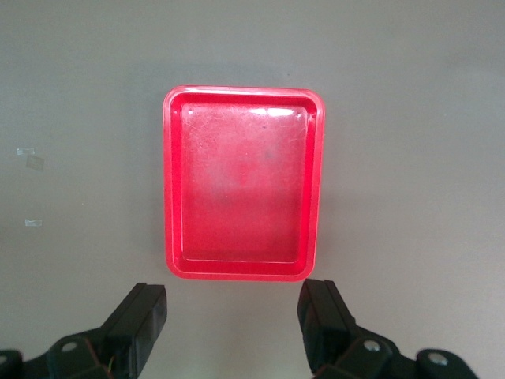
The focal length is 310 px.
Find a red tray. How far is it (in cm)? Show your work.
Position in the image: (242, 153)
Opposite edges: (239, 278), (244, 87)
Apparent size = sqrt((244 - 239)^2 + (278 - 87)^2) = 191 px
Physical size ≈ 32.9 cm
Depth = focal length * physical size / apparent size = 310 * 32.9 / 191 = 53.4 cm
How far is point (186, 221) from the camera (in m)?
0.557
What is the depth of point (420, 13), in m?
0.497
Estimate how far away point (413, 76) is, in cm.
51.4
